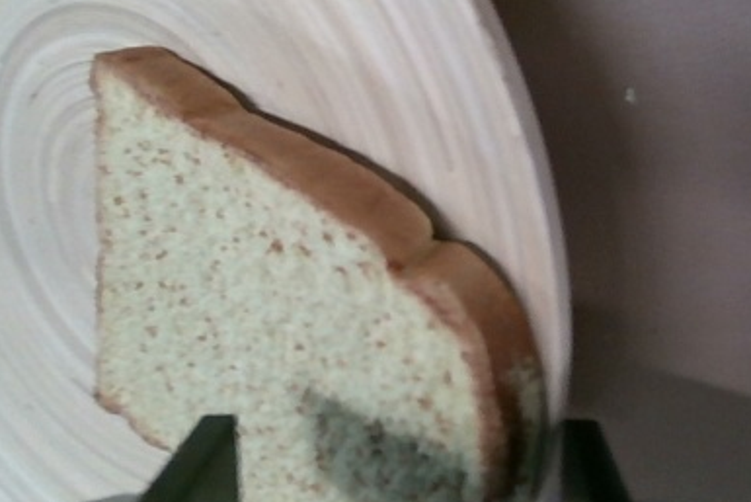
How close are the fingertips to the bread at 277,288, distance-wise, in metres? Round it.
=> Approximately 0.04 metres.
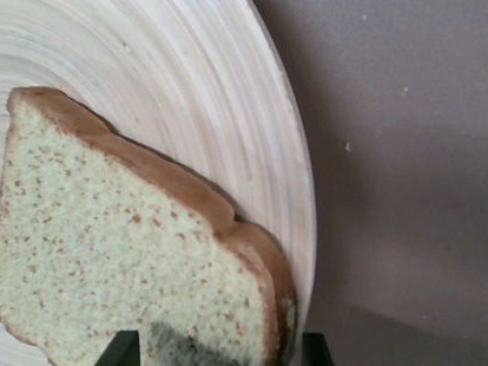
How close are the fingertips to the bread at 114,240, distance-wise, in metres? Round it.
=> Approximately 0.06 metres.
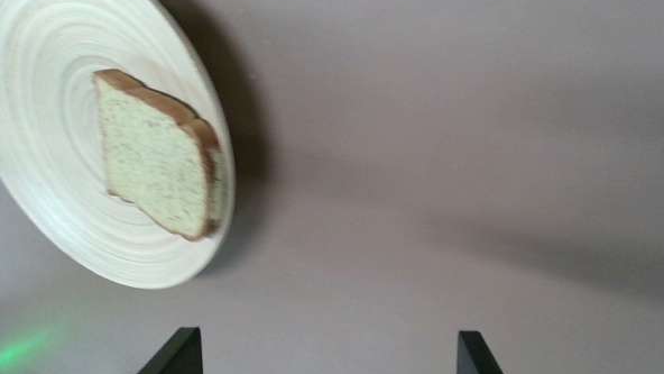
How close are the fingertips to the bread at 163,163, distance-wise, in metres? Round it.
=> Approximately 0.23 metres.
